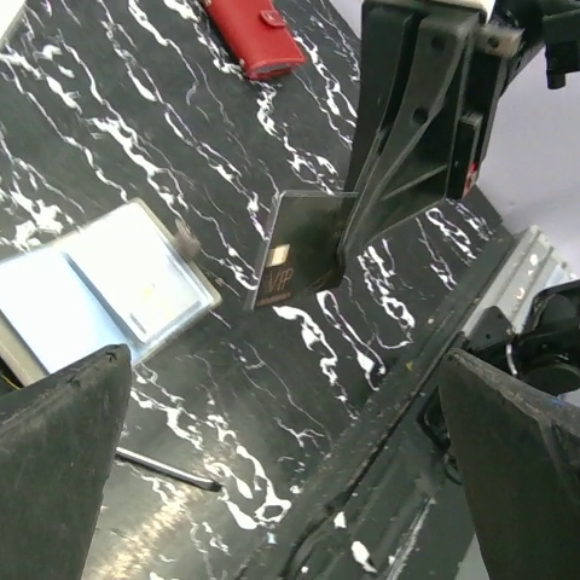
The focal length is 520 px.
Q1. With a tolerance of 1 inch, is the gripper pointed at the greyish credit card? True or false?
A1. false

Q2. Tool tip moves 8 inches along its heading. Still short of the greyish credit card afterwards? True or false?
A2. false

